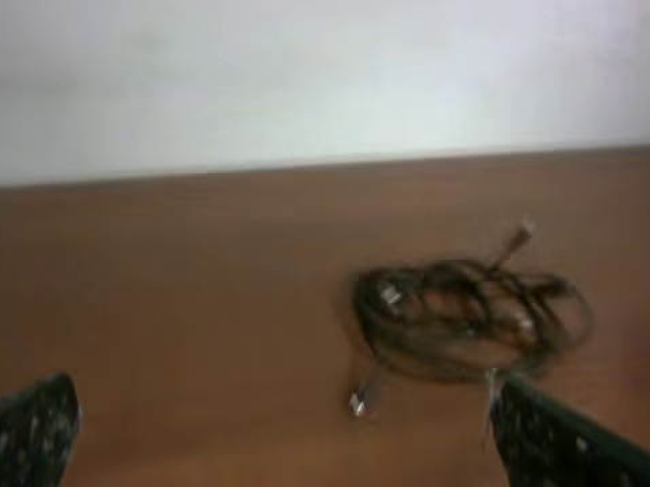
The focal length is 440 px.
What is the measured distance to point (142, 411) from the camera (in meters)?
0.289

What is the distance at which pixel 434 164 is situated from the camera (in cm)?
66.8

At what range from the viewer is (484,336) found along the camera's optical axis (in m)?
0.369

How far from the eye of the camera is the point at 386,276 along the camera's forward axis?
1.380ft

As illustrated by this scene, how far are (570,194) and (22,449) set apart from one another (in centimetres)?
65.8

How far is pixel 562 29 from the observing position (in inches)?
24.70

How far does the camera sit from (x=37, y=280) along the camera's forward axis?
39.5cm

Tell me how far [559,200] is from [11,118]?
698 mm

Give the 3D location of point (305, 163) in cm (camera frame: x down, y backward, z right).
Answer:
(-11.8, -64.4, -3.0)

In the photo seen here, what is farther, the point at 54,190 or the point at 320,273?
the point at 54,190

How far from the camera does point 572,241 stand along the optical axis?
500 millimetres

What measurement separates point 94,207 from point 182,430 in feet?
1.127

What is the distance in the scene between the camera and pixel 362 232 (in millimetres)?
495

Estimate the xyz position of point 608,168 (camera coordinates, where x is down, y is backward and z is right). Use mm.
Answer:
(-112, -679, 420)

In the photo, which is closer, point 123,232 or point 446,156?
point 123,232

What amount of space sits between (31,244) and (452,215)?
475 millimetres
